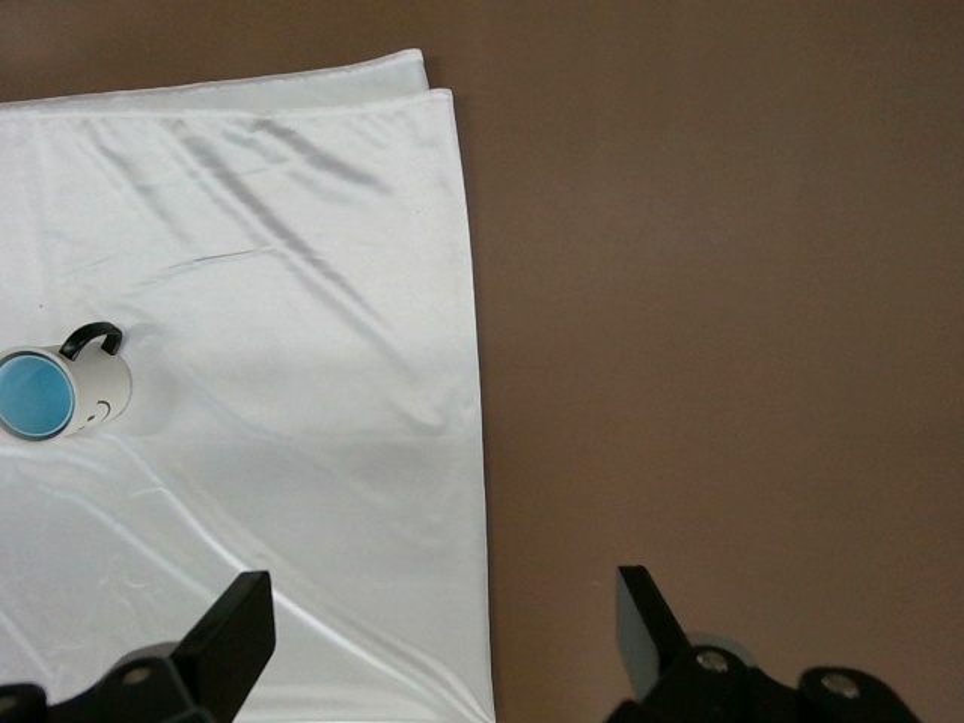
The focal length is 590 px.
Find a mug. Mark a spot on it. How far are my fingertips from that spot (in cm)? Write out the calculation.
Where the fingertips would meet: at (447, 575), depth: about 16.4 cm
Mug: at (106, 390), depth: about 55.1 cm
Ahead = object depth - fingertip depth = 55.1 - 16.4 = 38.7 cm
Right of the fingertips: about -35.1 cm
Down from the fingertips: about -3.4 cm
Straight-line distance = sqrt(ahead^2 + right^2 + down^2) = sqrt(38.7^2 + (-35.1)^2 + (-3.4)^2) = 52.4 cm
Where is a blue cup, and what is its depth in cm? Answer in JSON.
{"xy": [35, 396], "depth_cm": 50.3}
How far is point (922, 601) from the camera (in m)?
0.568
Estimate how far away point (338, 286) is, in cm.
56.5
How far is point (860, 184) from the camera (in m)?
0.527
